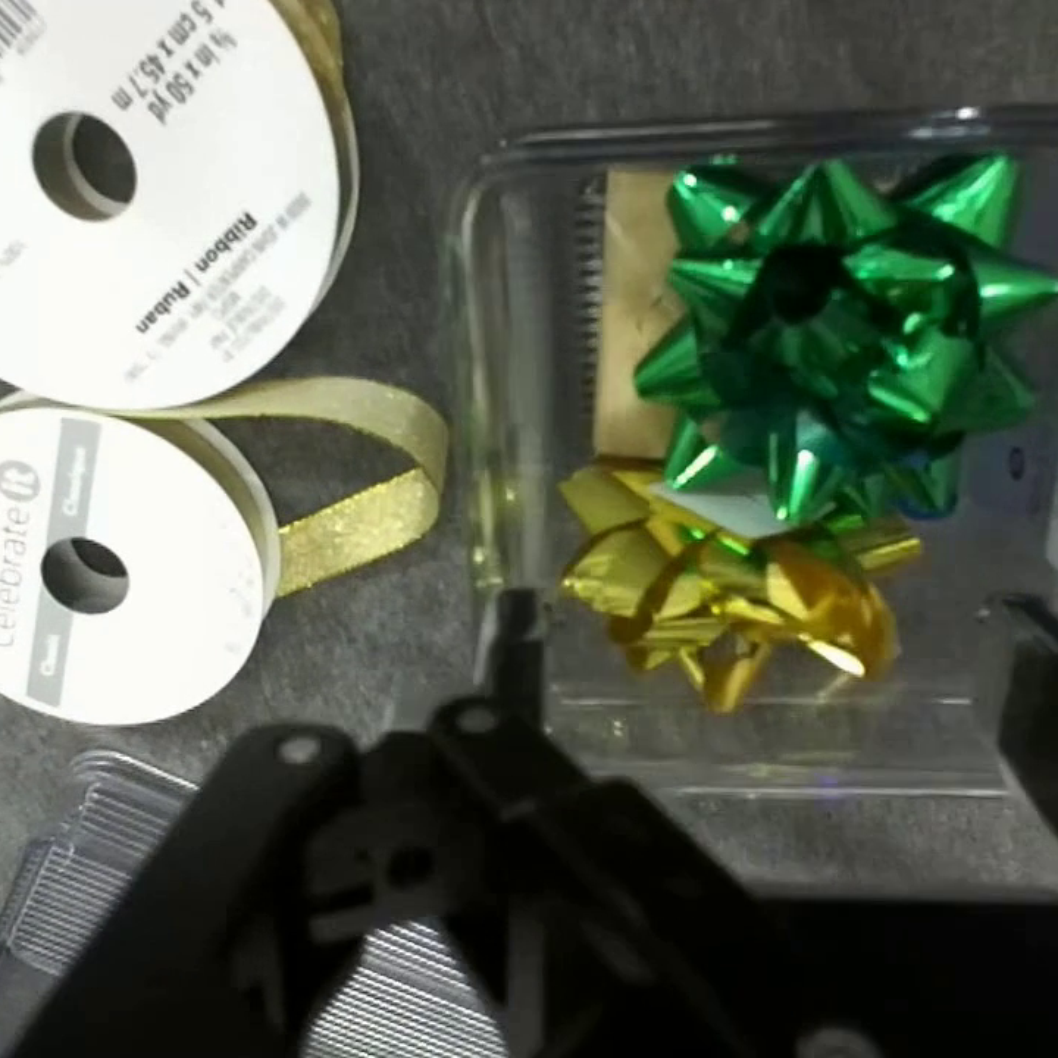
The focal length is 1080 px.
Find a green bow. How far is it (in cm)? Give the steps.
Position in the image: (830, 372)
Edge pixels: (844, 165), (855, 515)
Size in pixels = sqrt((855 - 844)**2 + (515 - 165)**2) = 350 px
Physical size ~ 5.8 cm
Distance from the camera = focal length * physical size / size in pixels = 1080 * 5.8 / 350 = 17.9 cm
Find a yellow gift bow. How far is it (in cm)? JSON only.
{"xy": [713, 570], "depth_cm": 18.9}
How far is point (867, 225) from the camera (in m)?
0.163
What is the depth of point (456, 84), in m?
0.223
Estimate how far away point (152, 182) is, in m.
0.213
